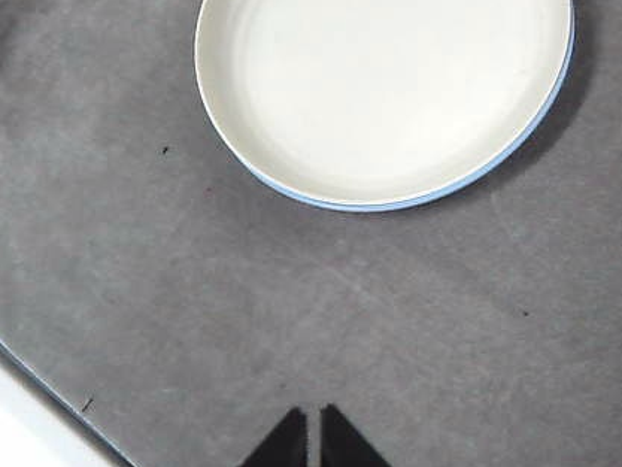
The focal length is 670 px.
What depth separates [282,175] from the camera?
0.370 meters

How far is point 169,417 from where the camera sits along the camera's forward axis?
35.7cm

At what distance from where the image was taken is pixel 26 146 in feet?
1.475

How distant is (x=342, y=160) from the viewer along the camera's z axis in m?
0.375

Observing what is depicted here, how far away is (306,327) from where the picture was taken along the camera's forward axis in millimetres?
354

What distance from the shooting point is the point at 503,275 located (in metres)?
0.335

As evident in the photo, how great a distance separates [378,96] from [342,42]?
0.044 meters

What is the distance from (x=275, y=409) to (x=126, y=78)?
9.53 inches

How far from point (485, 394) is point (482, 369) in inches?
0.48

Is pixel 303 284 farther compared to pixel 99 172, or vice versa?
pixel 99 172

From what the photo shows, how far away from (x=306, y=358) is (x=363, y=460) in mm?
252

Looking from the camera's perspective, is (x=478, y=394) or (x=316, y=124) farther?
(x=316, y=124)

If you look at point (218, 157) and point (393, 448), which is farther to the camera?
point (218, 157)

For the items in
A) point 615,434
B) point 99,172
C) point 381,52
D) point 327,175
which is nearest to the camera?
point 615,434

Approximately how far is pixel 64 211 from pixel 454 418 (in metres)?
0.267

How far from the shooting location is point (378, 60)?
394mm

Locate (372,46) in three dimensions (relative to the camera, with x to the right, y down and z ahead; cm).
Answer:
(3.6, -10.8, 39.7)

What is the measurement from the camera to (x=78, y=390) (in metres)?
0.376

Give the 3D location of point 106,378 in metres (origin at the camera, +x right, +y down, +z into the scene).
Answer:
(-0.115, 0.081, 0.375)

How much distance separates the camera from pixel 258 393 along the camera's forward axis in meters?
0.348

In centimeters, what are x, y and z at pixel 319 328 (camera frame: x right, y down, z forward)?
(0.5, 5.0, 35.2)

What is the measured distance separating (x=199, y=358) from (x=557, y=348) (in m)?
0.184

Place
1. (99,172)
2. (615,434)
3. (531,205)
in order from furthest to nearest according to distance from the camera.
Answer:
(99,172) → (531,205) → (615,434)
